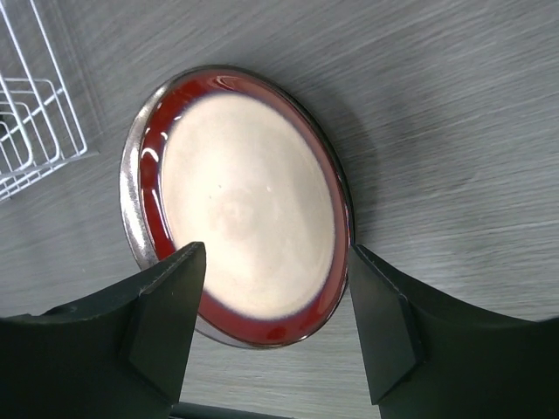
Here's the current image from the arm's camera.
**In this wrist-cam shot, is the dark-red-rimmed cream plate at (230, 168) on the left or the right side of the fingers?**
Left.

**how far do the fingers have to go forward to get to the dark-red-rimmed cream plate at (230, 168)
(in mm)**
103 millimeters.

